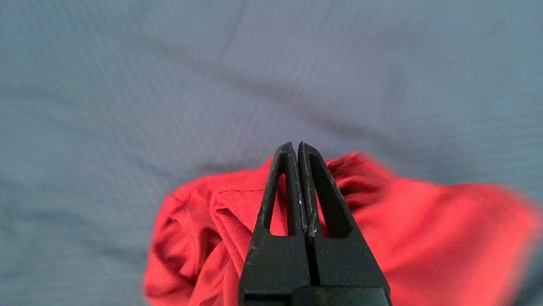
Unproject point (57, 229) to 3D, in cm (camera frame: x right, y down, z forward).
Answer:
(-15.4, 5.4, 19.3)

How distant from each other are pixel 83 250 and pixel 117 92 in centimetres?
11.7

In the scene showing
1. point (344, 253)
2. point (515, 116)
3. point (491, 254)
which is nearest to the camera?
point (344, 253)

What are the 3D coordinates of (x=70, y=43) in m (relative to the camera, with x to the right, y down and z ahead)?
(-0.161, -0.088, 0.215)

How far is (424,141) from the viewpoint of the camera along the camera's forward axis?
19.7cm

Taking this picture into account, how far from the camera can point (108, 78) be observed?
0.21 metres

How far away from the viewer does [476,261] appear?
0.14 m

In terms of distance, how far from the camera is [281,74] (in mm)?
206

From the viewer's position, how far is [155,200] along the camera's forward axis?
0.19 m

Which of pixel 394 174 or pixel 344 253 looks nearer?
pixel 344 253

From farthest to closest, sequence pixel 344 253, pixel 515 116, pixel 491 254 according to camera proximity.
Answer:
pixel 515 116, pixel 491 254, pixel 344 253

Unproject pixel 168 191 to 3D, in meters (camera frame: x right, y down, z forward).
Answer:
(-0.072, 0.026, 0.189)

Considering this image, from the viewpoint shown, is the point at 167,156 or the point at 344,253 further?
the point at 167,156

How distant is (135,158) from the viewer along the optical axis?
195mm

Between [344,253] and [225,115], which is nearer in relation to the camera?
[344,253]

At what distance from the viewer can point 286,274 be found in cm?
7.3

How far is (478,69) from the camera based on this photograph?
20.2cm

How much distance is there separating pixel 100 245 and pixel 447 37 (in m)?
0.30

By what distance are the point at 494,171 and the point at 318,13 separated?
0.569 ft

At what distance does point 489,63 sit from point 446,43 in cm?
3.5

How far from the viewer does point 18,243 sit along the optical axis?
0.637 ft

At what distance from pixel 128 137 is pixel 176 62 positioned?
67 millimetres

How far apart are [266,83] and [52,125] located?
164mm
